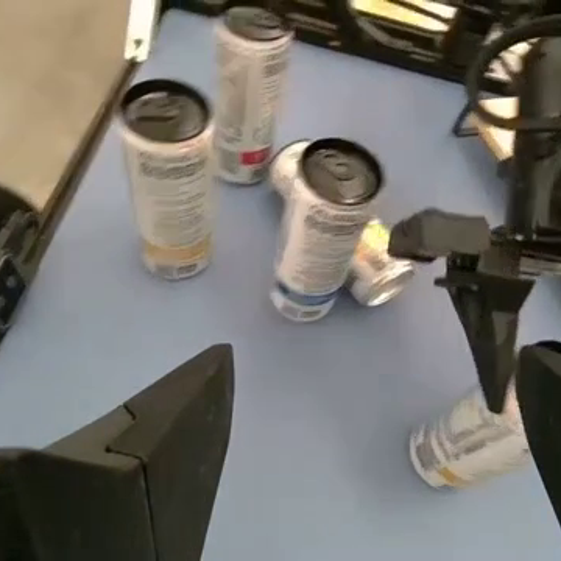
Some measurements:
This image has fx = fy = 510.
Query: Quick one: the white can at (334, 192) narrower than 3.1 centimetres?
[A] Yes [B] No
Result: B
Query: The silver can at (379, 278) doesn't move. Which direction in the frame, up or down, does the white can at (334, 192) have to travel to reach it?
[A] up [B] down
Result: B
